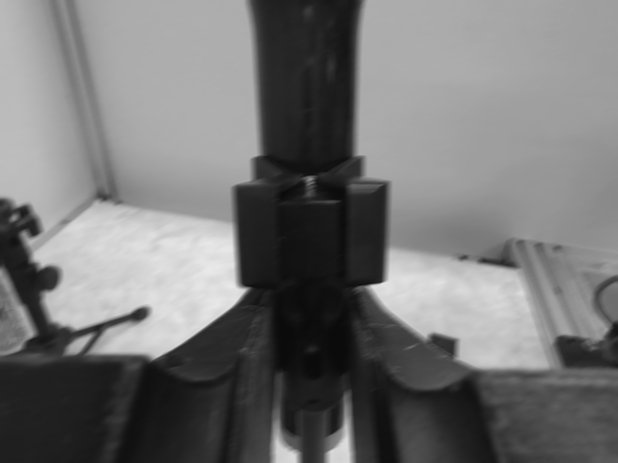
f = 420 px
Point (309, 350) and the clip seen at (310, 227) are 3.7cm apart.
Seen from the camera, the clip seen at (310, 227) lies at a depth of 10.2cm.
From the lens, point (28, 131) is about 60.4cm away.
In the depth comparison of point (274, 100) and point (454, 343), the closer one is point (274, 100).
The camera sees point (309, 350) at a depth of 11.7cm.
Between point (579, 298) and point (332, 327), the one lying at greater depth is point (579, 298).
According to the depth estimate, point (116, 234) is 64.7cm from the camera.
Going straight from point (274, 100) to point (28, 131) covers 64.8cm.
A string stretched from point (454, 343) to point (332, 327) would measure 40.5cm.
